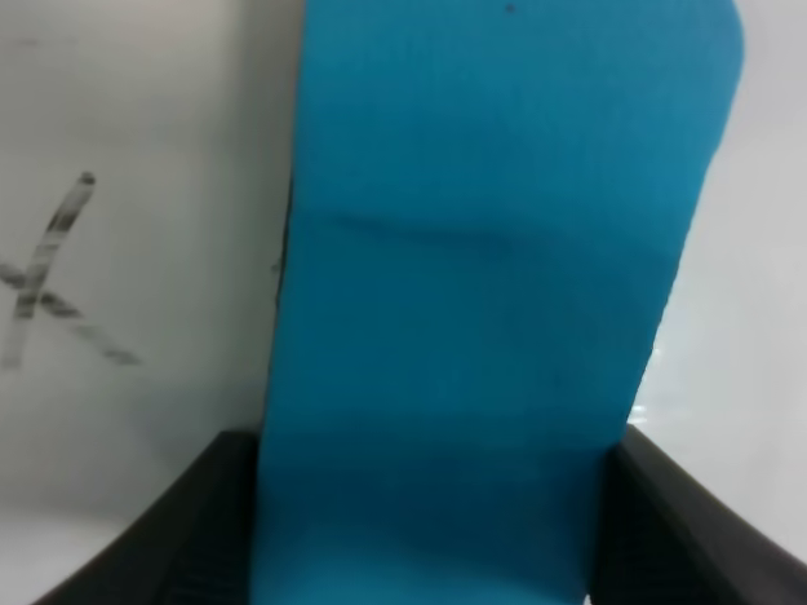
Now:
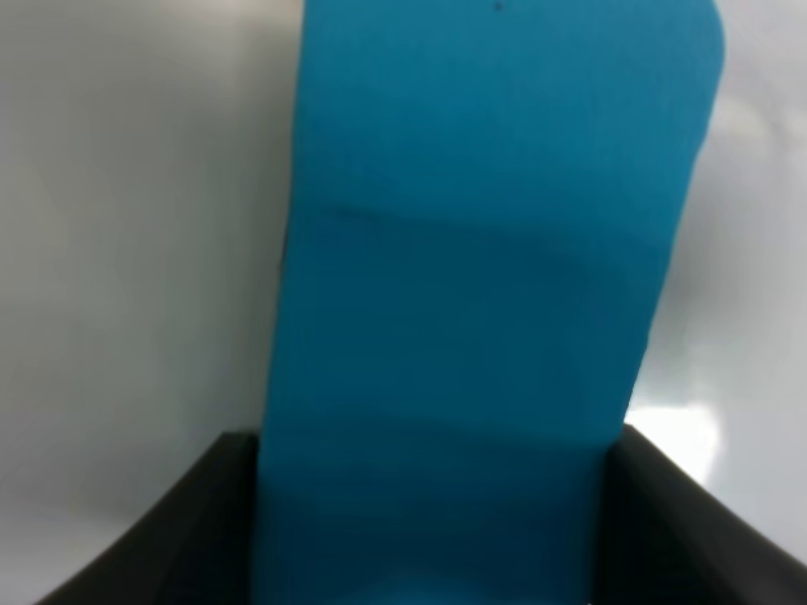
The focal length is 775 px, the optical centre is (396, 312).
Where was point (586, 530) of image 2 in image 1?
moved
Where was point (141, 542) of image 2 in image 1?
on the gripper
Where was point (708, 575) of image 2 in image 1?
on the gripper
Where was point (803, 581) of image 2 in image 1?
on the gripper
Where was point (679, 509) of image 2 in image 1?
on the gripper
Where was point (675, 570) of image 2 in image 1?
on the gripper
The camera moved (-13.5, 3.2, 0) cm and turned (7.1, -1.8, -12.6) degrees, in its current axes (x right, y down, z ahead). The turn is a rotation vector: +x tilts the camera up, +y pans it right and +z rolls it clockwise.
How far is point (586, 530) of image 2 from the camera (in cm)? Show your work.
Match in image 1: it moved, so can't triangulate
Estimated depth ≈ 11.4 cm
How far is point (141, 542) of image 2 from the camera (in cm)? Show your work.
Match in image 1: it moves with the camera, so can't triangulate
Estimated depth ≈ 9.2 cm
